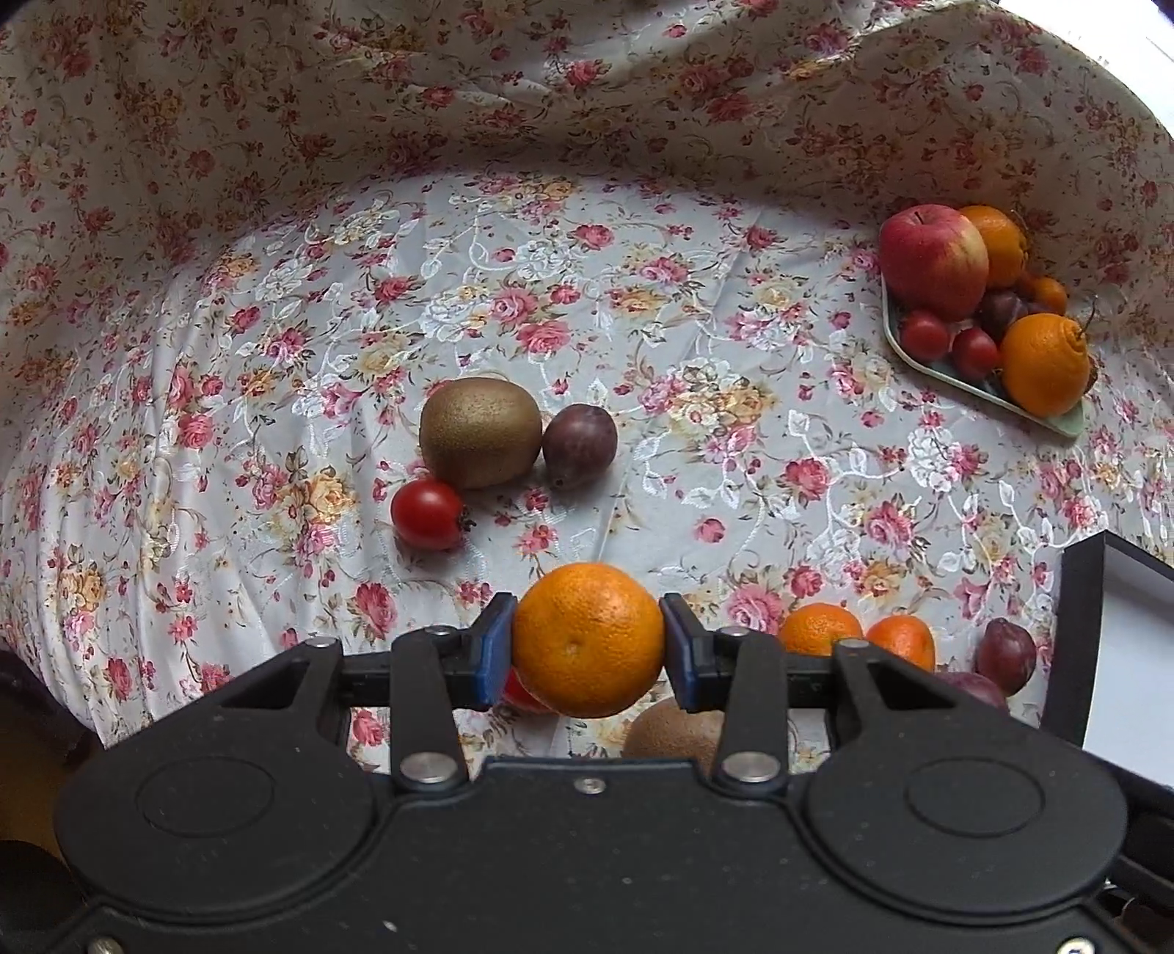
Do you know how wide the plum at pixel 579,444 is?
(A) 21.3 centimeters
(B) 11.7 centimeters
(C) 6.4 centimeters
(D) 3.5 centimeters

D

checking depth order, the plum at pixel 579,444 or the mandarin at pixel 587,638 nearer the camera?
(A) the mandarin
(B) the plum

A

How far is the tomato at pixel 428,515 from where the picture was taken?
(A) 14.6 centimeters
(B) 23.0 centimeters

B

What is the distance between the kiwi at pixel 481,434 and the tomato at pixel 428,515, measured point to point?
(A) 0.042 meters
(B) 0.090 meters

A

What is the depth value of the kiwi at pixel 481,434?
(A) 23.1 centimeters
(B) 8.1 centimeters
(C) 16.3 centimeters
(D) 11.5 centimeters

A

